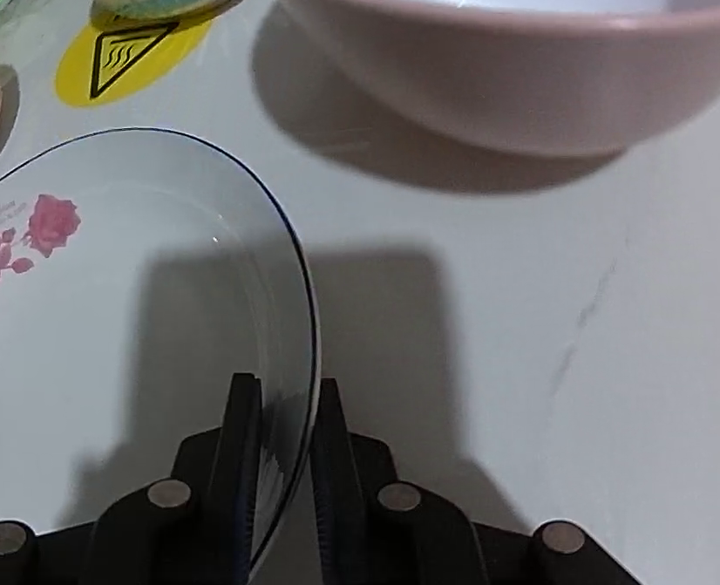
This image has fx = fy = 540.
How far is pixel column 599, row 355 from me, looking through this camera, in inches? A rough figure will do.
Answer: Roughly 5 inches.
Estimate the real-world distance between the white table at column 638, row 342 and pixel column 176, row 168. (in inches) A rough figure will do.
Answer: Roughly 6 inches.
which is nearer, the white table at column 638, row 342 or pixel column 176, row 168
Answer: The white table at column 638, row 342.
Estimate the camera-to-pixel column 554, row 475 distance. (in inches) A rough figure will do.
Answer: Roughly 5 inches.
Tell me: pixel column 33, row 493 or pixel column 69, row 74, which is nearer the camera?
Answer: Pixel column 33, row 493.
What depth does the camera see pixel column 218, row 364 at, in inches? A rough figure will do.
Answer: Roughly 6 inches.
